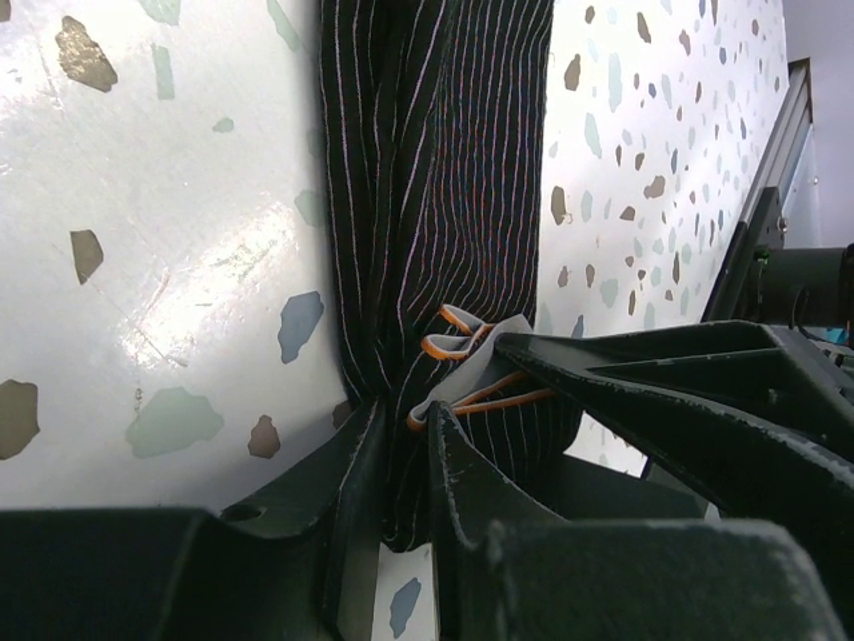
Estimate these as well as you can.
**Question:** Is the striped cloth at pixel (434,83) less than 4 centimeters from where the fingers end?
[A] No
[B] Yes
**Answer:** A

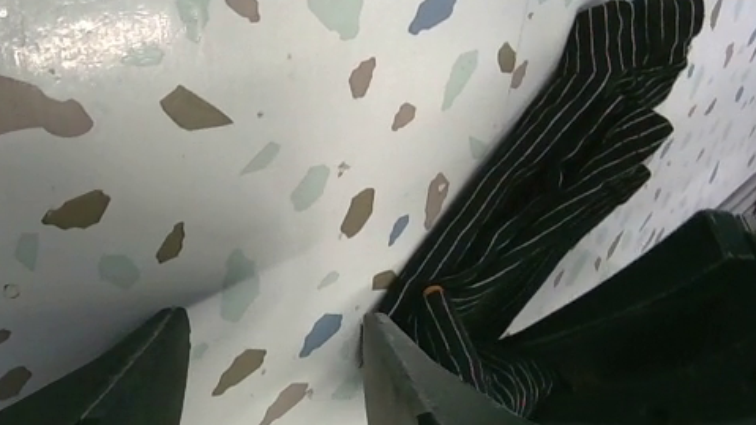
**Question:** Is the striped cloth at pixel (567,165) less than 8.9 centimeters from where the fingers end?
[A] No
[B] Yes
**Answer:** A

